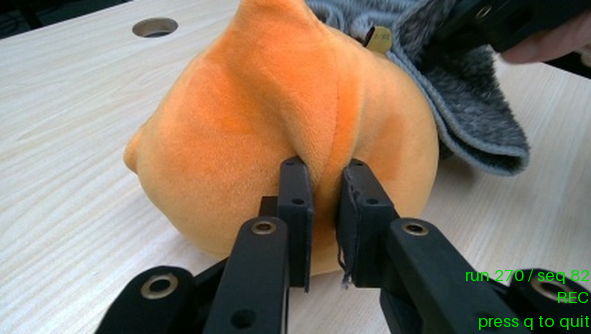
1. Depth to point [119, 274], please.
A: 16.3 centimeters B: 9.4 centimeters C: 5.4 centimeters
A
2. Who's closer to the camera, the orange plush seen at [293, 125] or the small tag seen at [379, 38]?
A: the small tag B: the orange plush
B
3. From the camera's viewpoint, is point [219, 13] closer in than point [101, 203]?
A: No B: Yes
A
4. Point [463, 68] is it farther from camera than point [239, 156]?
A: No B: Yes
B
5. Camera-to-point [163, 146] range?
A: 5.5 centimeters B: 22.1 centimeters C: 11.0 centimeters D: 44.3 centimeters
C
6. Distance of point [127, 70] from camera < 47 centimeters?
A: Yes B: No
A
